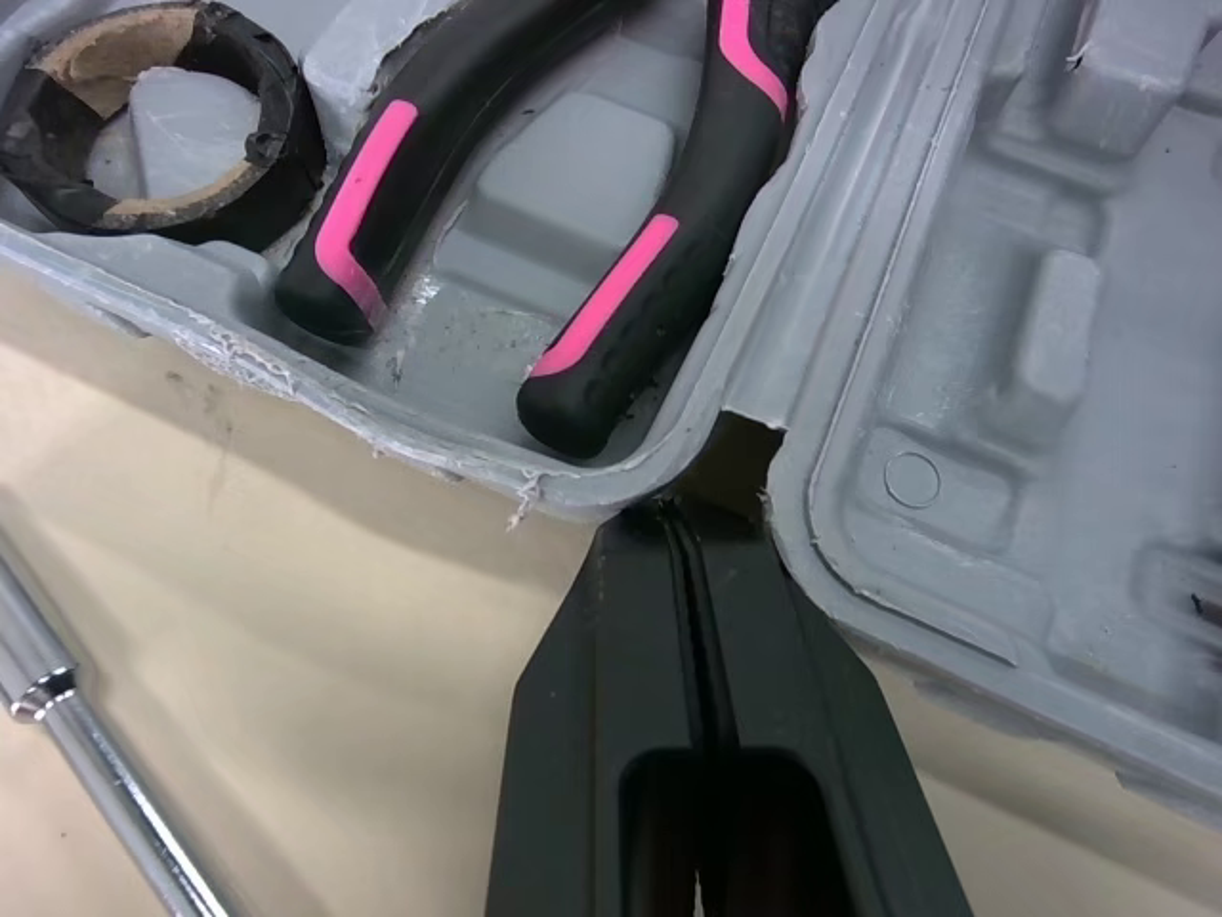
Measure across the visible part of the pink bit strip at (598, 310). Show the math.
True span ~ 2.7 cm
Edge pixels: (547, 376), (672, 216)
Span in pixels = sqrt((672 - 547)**2 + (376 - 216)**2) = 203 px
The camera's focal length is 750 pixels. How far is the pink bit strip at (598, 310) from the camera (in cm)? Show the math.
Distance = focal length * true span / span in pixels = 750 * 2.7 / 203 = 10.0 cm
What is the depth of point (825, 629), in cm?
6.7
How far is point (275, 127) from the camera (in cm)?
10.8
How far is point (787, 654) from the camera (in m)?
0.064
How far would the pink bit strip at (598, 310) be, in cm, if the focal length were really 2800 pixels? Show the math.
Distance = focal length * true span / span in pixels = 2800 * 2.7 / 203 = 37.2 cm
